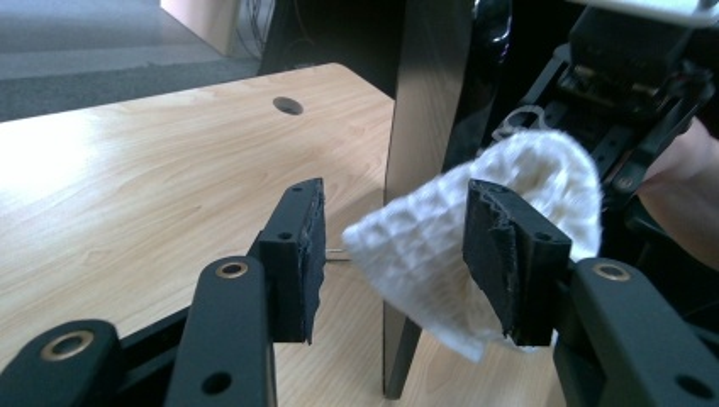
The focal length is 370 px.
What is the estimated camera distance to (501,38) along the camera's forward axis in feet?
0.402

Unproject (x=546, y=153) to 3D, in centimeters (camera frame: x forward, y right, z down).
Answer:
(12.5, 6.4, -1.7)

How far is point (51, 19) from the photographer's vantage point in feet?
5.288

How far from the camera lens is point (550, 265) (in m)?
0.074

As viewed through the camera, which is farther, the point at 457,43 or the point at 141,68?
the point at 141,68

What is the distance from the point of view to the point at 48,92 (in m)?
1.305

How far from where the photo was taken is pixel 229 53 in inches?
78.29

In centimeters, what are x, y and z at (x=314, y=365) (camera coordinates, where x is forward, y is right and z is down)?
(30.6, -3.7, 13.5)

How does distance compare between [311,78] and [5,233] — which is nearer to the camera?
[5,233]

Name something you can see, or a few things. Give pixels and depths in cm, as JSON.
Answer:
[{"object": "tabletop", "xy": [128, 185], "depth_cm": 36.1}]

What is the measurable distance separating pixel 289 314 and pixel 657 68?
0.169 m

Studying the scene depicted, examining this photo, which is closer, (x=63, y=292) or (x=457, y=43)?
(x=457, y=43)

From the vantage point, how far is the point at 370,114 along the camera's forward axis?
0.665 meters

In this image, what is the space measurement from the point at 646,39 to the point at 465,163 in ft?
0.280

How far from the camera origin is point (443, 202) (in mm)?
134

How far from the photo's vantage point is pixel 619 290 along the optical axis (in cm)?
6.3

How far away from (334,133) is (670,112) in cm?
45.3

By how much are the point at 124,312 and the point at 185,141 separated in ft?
0.741
